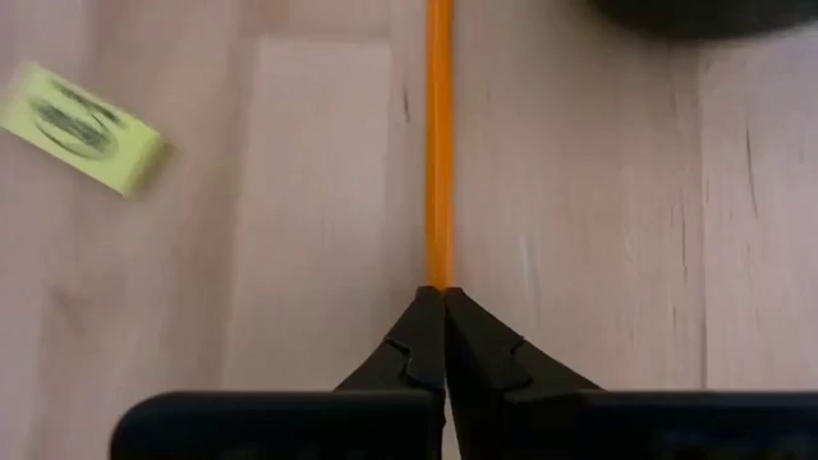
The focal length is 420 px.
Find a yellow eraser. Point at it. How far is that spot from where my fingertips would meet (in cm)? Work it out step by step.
Where the fingertips would meet: pixel (445, 304), depth ≈ 10.9 cm
Yellow eraser: pixel (58, 115), depth ≈ 11.8 cm
Ahead = object depth - fingertip depth = 11.8 - 10.9 = 0.9 cm
Right of the fingertips ≈ -11.1 cm
Down from the fingertips ≈ -5.2 cm
Straight-line distance = sqrt(ahead^2 + right^2 + down^2) = sqrt(0.9^2 + (-11.1)^2 + (-5.2)^2) = 12.3 cm
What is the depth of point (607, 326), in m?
0.113
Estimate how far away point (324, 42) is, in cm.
12.2
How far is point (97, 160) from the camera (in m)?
0.116
